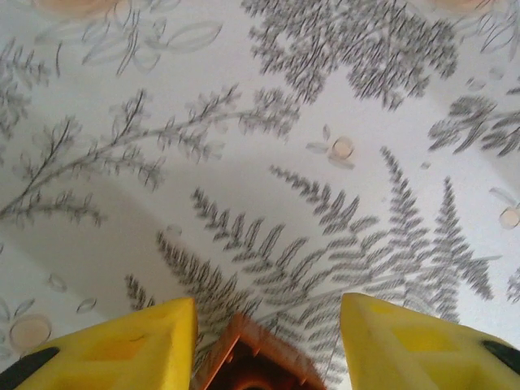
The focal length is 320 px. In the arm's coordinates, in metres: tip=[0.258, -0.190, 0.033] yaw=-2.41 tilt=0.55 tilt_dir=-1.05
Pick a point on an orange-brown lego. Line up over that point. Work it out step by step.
Orange-brown lego: pixel (258, 361)
Where the gripper would land: (261, 296)
Gap right in the picture ≈ -0.003 m
Gap up in the picture ≈ -0.014 m
Picture right, in the arm's axes = (cos(yaw), sin(yaw)) = (cos(-2.41), sin(-2.41)) = (-0.744, -0.668)
Picture up, in the arm's axes = (-sin(yaw), cos(yaw)) = (0.668, -0.744)
Move = gap right · picture right + gap up · picture up = -0.003 · (-0.744, -0.668) + (-0.014) · (0.668, -0.744) = (-0.007, 0.012) m
Target = tip + move = (0.258, -0.190) + (-0.007, 0.012) = (0.251, -0.178) m
Length of the move = √((-0.007)² + 0.012²) = 0.014 m
Lined up to begin with (within 0.02 m)? 0.014 < 0.02, so yes
